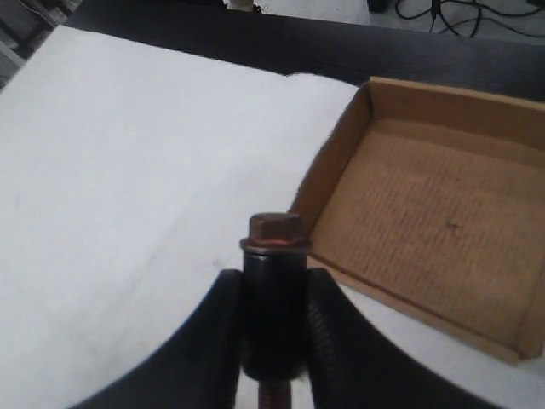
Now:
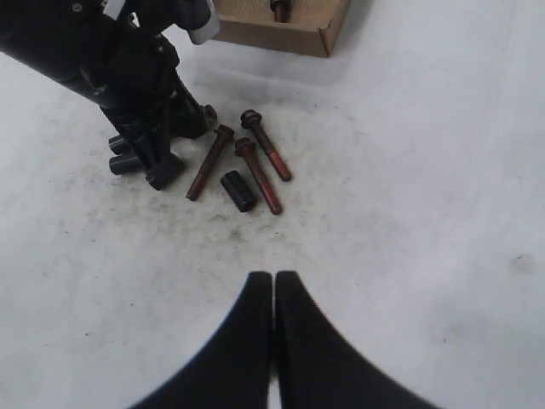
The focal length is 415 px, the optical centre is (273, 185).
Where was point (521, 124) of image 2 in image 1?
out of view
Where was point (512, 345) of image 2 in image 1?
out of view
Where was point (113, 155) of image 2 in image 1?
out of view
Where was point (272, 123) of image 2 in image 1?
out of view
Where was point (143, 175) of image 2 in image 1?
out of view
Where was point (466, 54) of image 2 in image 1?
out of view
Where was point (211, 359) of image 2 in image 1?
on the gripper
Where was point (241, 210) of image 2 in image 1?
out of view
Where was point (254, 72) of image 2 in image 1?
hidden
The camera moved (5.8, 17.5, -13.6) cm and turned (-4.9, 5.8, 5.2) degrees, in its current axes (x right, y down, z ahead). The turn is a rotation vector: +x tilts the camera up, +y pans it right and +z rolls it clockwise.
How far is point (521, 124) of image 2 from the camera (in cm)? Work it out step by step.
In image 1: out of view, so can't triangulate
Estimated depth ≈ 31.5 cm
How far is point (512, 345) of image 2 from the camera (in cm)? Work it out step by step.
In image 1: out of view, so can't triangulate
Estimated depth ≈ 27.4 cm
